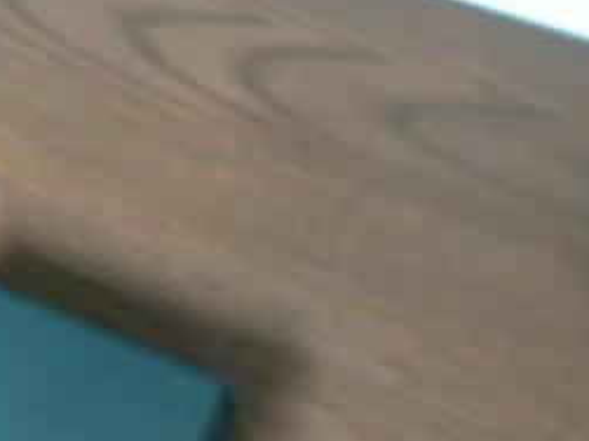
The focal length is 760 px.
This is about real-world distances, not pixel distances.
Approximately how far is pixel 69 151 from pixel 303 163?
158 millimetres

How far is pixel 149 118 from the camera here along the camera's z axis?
1.689 feet

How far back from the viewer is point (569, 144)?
1.657 feet

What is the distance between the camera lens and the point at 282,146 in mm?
505

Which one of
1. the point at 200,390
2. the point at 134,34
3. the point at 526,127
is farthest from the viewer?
the point at 134,34

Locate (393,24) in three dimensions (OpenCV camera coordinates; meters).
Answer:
(0.067, -0.135, 0.544)

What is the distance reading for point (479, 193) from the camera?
0.490 m

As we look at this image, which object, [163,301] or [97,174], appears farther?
[97,174]

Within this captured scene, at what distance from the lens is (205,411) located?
0.352 metres

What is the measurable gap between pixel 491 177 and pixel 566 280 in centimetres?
7.9

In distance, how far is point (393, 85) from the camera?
524mm

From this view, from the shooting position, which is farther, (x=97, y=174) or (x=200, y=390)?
(x=97, y=174)

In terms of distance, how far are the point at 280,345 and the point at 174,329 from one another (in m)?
0.064

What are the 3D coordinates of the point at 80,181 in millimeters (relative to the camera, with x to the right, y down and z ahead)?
(-142, -25, 496)

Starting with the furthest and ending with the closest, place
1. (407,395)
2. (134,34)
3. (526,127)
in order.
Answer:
(134,34)
(526,127)
(407,395)

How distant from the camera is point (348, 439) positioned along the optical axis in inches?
16.85

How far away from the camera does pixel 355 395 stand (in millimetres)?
438

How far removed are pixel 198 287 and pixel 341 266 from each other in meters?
0.089

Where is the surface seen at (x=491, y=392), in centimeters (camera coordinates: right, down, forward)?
(11.1, 9.8, 43.9)

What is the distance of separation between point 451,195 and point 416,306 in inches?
3.03

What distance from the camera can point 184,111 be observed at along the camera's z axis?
1.694 ft

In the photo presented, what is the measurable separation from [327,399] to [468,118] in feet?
0.682

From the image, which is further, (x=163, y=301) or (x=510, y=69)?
(x=510, y=69)
